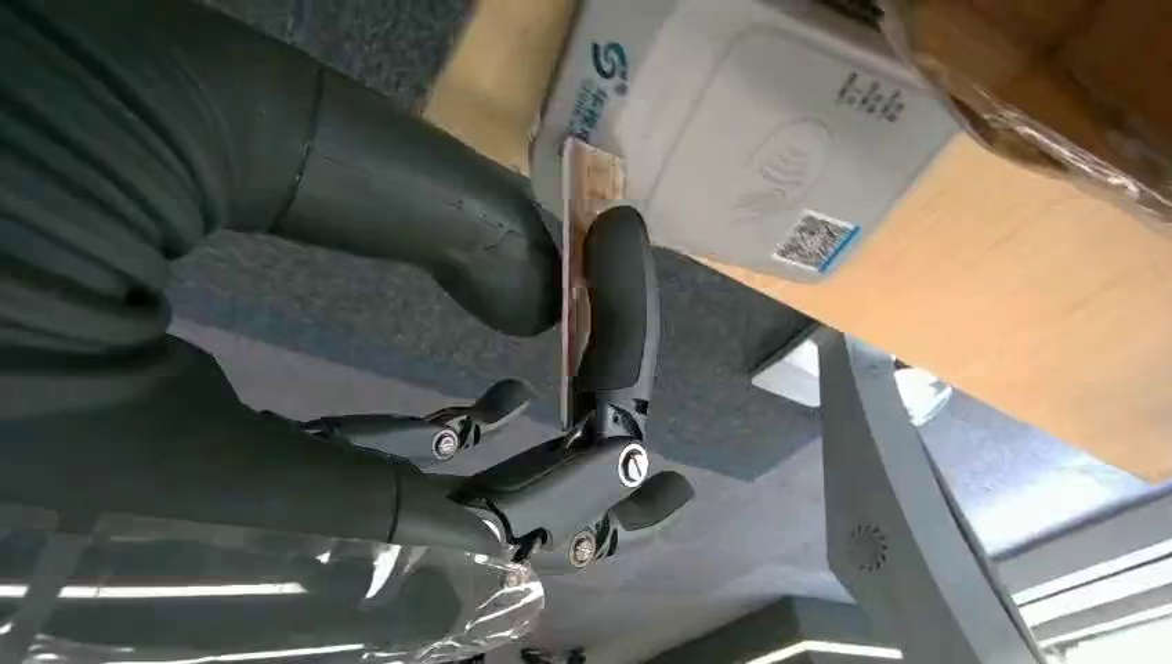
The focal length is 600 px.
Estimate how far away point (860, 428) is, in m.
1.250
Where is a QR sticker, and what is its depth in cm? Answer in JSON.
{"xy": [816, 242], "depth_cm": 20.9}
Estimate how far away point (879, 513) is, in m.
1.160
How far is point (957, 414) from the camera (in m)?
1.837
